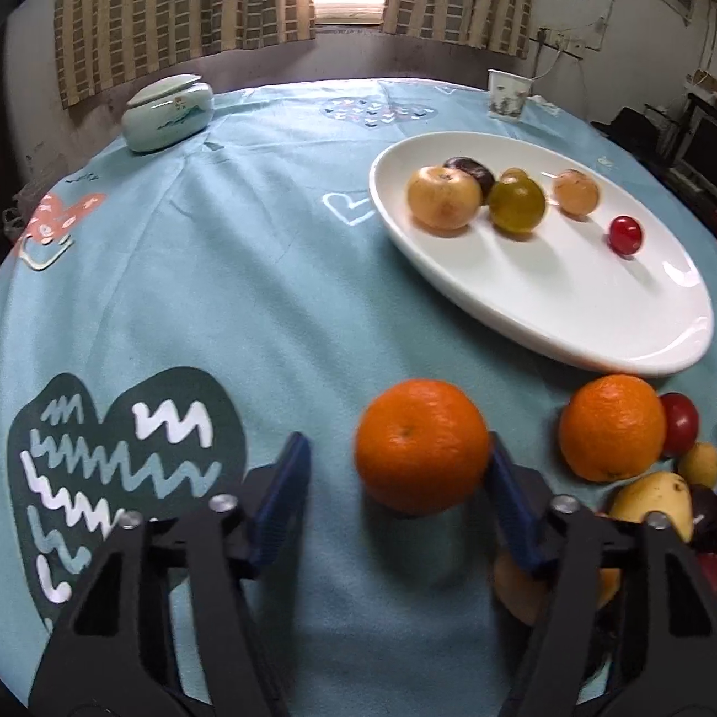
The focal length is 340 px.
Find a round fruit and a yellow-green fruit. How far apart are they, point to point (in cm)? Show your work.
Round fruit: at (422, 444), depth ≈ 9.2 cm
Yellow-green fruit: at (664, 491), depth ≈ 8.7 cm
Difference in the image plane ≈ 9.5 cm
Depth difference = 9.2 − 8.7 = 0.5 cm
Straight-line distance = √(difference in the image plane² + depth difference²) = √(9.5² + 0.5²) = 9.5 cm
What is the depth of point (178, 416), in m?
0.120
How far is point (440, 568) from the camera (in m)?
0.098
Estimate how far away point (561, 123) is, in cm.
46.3
